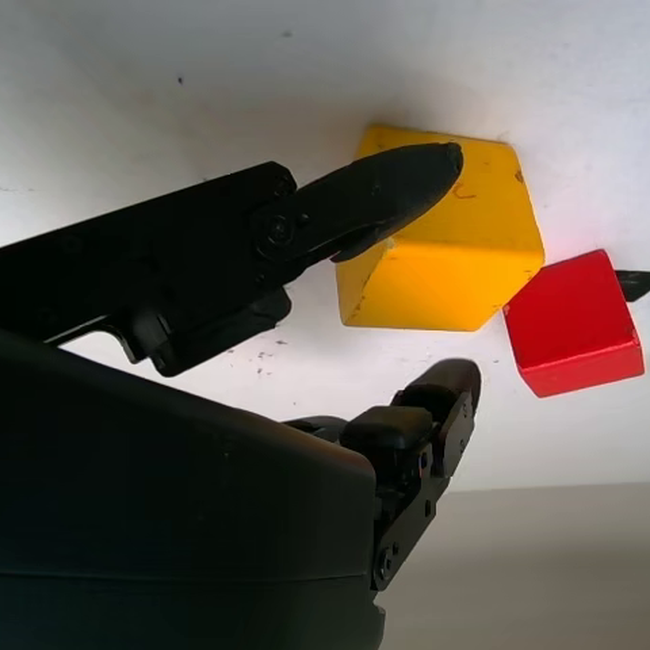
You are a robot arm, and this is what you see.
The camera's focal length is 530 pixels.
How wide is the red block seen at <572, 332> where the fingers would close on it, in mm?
I'd estimate 47 millimetres.

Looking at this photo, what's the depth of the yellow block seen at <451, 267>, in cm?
Close to 14.9 centimetres.

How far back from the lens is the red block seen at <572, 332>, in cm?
Looks like 22.1 centimetres.

